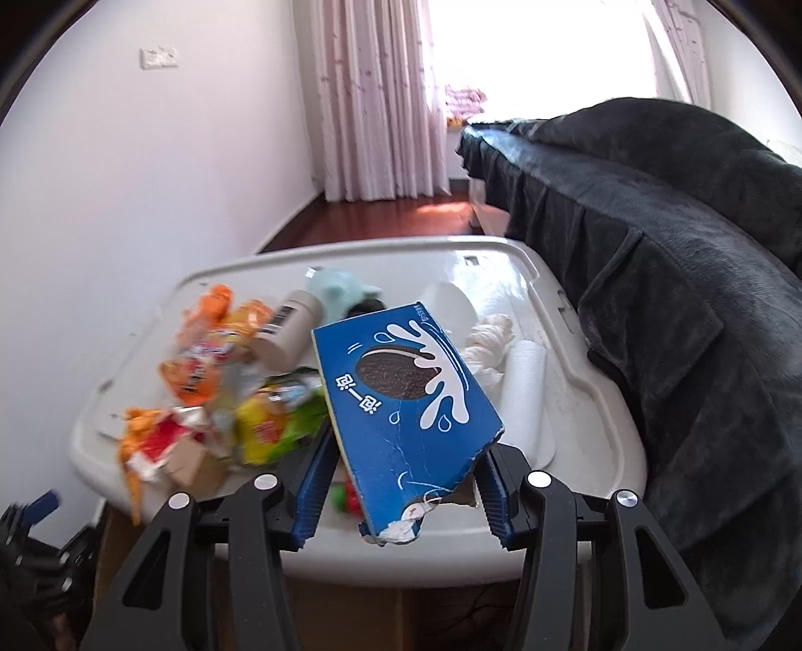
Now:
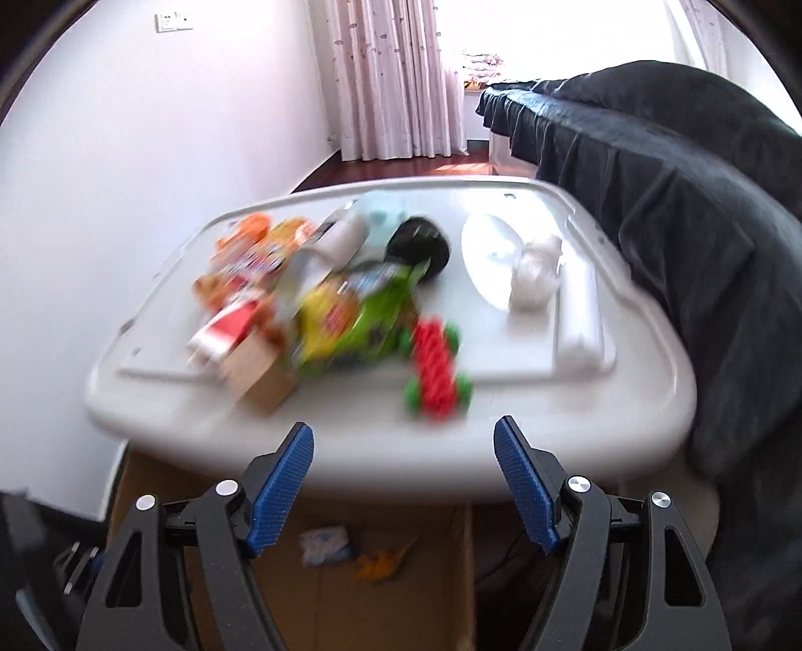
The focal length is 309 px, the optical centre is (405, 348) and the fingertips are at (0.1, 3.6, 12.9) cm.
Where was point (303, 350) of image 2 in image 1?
[241, 456]
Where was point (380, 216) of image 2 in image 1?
[336, 293]
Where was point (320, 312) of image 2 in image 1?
[254, 423]
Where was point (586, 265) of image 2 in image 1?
[534, 349]
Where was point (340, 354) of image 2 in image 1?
[272, 460]
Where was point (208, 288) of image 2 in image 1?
[170, 373]
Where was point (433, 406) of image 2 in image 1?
[360, 510]
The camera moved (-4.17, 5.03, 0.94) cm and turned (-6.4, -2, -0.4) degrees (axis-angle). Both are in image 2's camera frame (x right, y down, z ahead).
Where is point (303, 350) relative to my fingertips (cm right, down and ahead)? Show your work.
In image 1: (241, 456)
Lens distortion: too large to triangulate
Depth by eye ≈ 17.7 cm
Right of the camera ≈ -6.1 cm
Down from the camera ≈ 0.1 cm
Offset = (right, down, depth) − fingertips = (-6.1, 0.1, 17.7) − (0.1, 3.6, 12.9) = (-6.2, -3.5, 4.8) cm
If I closed now, would that point be between the fingertips? no
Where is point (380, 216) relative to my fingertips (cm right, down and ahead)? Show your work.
In image 1: (336, 293)
Lens distortion: too large to triangulate
Depth by eye ≈ 30.3 cm
Right of the camera ≈ -2.6 cm
Down from the camera ≈ -13.8 cm
Offset = (right, down, depth) − fingertips = (-2.6, -13.8, 30.3) − (0.1, 3.6, 12.9) = (-2.7, -17.4, 17.4) cm
If I closed now, would that point be between the fingertips? no
